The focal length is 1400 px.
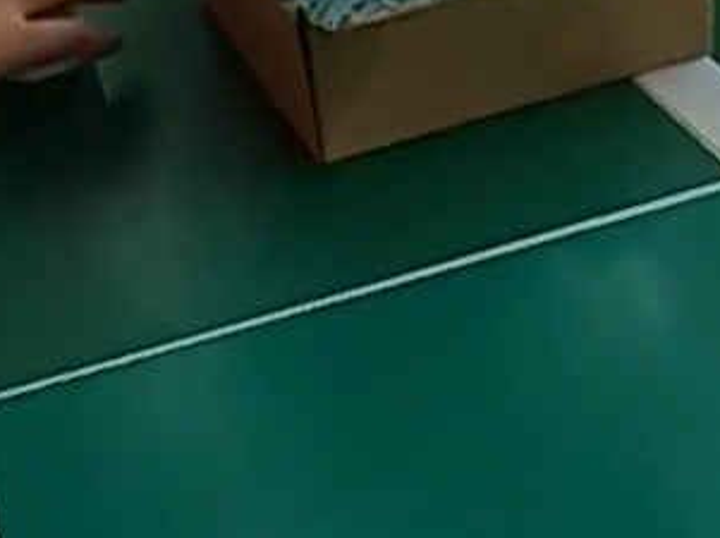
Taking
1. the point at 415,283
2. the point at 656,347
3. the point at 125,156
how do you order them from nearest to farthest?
the point at 415,283
the point at 656,347
the point at 125,156

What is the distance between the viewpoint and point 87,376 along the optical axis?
1.615 ft

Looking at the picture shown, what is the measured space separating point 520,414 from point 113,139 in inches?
9.38

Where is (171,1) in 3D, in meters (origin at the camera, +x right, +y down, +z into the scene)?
(-0.095, -0.135, 0.708)

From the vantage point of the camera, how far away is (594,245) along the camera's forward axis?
555mm

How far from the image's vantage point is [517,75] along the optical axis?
0.588 m

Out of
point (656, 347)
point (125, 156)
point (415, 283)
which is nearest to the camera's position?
point (415, 283)

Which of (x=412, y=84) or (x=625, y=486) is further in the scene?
(x=625, y=486)

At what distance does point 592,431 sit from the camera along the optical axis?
63.3 cm

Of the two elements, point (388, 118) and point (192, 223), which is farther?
point (192, 223)

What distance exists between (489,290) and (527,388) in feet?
0.248

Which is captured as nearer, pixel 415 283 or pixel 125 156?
pixel 415 283

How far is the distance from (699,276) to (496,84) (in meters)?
0.117

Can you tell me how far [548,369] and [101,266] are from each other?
0.715 feet

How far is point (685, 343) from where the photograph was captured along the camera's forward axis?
23.80 inches

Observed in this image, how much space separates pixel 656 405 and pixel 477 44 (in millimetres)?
187

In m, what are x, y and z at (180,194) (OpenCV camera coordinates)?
(-0.088, -0.037, 0.700)

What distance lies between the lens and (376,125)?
1.876 feet

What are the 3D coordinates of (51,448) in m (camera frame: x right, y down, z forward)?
(-0.110, 0.064, 0.515)

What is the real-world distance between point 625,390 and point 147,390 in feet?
0.725

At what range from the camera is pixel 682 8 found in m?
0.613

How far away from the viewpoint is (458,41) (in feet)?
1.811

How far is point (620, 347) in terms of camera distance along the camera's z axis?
1.977 ft
